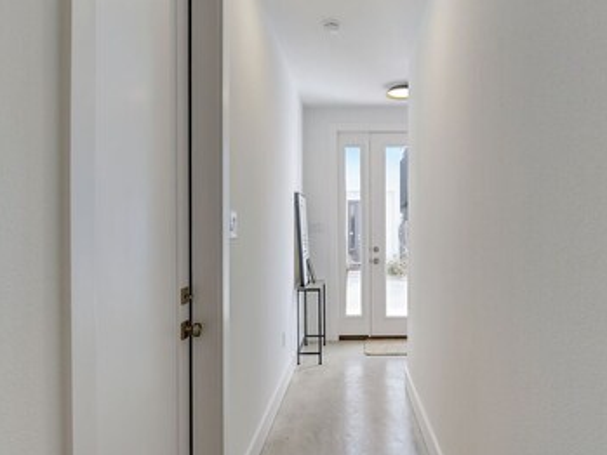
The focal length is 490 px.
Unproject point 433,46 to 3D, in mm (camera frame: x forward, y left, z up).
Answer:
(2539, -697, 958)

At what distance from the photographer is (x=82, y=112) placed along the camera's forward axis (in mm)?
1036

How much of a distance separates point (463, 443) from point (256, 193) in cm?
164

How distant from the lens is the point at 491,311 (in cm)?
149

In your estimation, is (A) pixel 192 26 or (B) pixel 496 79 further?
(A) pixel 192 26

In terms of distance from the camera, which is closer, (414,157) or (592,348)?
(592,348)

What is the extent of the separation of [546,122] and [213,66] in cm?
132

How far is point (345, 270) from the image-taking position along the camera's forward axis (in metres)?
5.22

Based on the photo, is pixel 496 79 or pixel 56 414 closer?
pixel 56 414

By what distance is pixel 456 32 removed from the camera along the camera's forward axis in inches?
78.7

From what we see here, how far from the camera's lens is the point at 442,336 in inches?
89.2

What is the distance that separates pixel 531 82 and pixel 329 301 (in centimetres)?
420

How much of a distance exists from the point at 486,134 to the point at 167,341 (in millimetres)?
1294

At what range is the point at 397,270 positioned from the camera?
5180 millimetres

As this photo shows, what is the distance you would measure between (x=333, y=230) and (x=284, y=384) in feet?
6.56

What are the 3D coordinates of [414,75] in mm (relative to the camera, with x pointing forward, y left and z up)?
(3256, -762, 1024)

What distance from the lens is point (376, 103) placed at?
501cm

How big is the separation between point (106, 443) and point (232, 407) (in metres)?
0.88

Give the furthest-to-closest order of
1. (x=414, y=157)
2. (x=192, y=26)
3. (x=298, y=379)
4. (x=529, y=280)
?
(x=298, y=379) > (x=414, y=157) > (x=192, y=26) > (x=529, y=280)

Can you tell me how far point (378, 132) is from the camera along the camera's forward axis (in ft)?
16.9

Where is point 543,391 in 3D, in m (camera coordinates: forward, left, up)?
(1.07, -0.55, -0.38)

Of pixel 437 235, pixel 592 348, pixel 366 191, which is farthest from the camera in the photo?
pixel 366 191

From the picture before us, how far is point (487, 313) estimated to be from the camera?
5.00 feet
